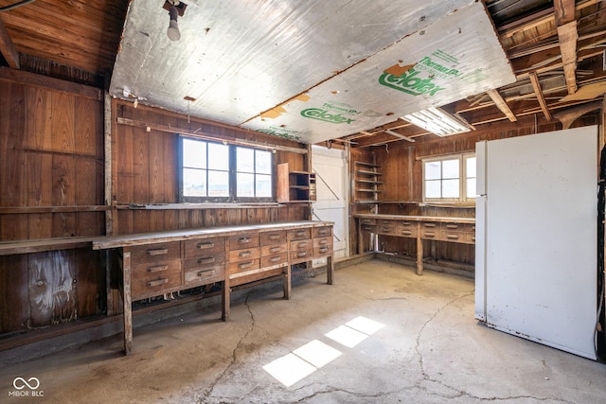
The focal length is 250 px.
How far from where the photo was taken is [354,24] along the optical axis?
1428 mm

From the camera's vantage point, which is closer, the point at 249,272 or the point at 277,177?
the point at 249,272

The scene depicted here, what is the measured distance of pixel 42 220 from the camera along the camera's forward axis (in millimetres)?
2160

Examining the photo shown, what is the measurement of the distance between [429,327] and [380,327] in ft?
1.58

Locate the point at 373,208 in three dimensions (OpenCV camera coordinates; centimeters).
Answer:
(161, 15, 567)

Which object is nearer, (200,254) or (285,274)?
(200,254)

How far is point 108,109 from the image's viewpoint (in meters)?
2.41

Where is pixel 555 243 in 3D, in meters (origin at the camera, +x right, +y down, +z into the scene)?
(2.11, 0.35, 2.08)

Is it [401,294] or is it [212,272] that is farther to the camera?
[401,294]

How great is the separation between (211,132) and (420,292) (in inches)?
137

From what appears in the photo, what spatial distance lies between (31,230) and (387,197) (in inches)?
213

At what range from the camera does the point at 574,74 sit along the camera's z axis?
221 cm

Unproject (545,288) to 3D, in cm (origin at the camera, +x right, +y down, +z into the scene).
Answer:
(206, 73, 211)

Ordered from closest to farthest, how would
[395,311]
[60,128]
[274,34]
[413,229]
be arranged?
[274,34], [60,128], [395,311], [413,229]

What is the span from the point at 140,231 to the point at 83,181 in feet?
2.22

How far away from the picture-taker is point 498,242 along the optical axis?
7.84 feet

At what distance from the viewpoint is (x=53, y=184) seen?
2215 millimetres

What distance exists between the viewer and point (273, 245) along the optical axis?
3014 mm

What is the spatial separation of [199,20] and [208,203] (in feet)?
6.56

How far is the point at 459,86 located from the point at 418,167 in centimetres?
295

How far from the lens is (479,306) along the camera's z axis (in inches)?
98.9

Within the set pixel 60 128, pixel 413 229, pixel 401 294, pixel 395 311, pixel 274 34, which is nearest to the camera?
pixel 274 34

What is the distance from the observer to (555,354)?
2.00m
